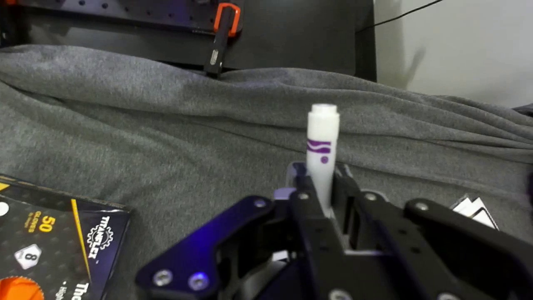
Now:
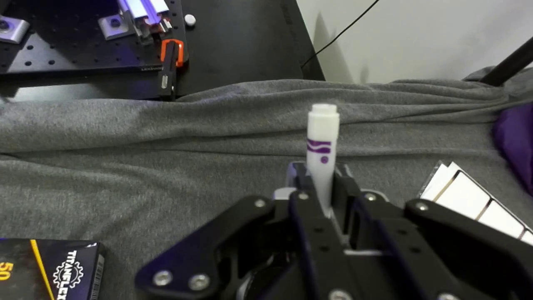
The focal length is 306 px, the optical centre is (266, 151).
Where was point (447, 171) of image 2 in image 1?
[470, 205]
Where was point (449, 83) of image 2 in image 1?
[507, 113]
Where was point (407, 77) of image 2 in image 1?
[464, 75]
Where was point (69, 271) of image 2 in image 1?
[101, 234]
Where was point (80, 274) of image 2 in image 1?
[110, 238]
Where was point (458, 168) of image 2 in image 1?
[482, 205]
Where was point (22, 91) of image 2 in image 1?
[72, 32]
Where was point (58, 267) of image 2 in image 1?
[92, 229]
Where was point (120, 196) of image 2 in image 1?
[152, 162]
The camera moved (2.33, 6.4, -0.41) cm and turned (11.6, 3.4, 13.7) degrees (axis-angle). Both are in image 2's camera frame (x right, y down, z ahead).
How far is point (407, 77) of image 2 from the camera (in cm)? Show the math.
Match in image 1: (464, 75)
Lens distortion: small
Without the rotation = (464, 75) rotated by (-11.6, -3.4, -13.7) degrees = (417, 100)
Disparity in y = 100 − 77 = 23 px
Pixels from centre = 100 − 151 = -51 px
Depth = (focal length × move down − pixels from centre × move ahead) / disparity = (306 × 6.4 − (-51) × (-0.41)) / 23 = (1958.4 − 20.91) / 23 = 1937.49 / 23 = 84.2 cm
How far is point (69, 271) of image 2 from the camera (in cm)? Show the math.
Match in image 1: (101, 234)
Lens distortion: small
Without the rotation = (101, 234) rotated by (-11.6, -3.4, -13.7) degrees = (95, 355)
Disparity in y = 355 − 271 = 84 px
Pixels from centre = 355 − 151 = 204 px
Depth = (focal length × move down − pixels from centre × move ahead) / disparity = (306 × 6.4 − 204 × (-0.41)) / 84 = (1958.4 − (-83.64)) / 84 = 2042.04 / 84 = 24.3 cm
